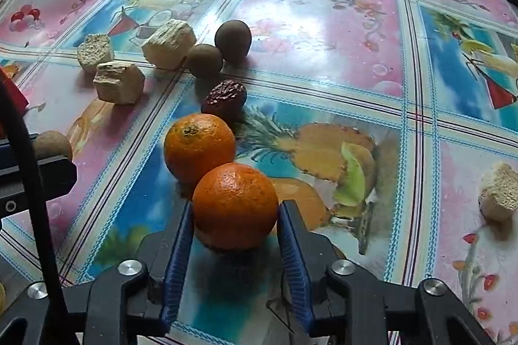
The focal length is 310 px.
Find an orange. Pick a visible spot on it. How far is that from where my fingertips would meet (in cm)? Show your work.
Where the fingertips would meet: pixel (232, 217), depth ≈ 12.9 cm
Orange: pixel (234, 201), depth ≈ 10.9 cm
Forward = object depth - fingertip depth = 10.9 - 12.9 = -2.0 cm
Right of the fingertips ≈ 0.0 cm
Down from the fingertips ≈ -1.2 cm
Total distance = sqrt(forward^2 + right^2 + down^2) = sqrt((-2.0)^2 + 0.0^2 + (-1.2)^2) = 2.3 cm
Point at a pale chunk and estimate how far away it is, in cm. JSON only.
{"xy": [117, 81], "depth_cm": 16.8}
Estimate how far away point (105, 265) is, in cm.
12.8
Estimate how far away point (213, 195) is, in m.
0.112
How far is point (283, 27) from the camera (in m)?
0.212
